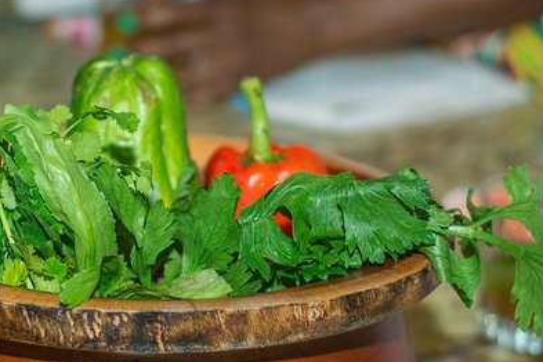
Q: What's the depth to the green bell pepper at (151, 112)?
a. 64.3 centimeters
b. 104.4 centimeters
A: b
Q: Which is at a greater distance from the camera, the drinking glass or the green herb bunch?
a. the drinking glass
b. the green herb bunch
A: a
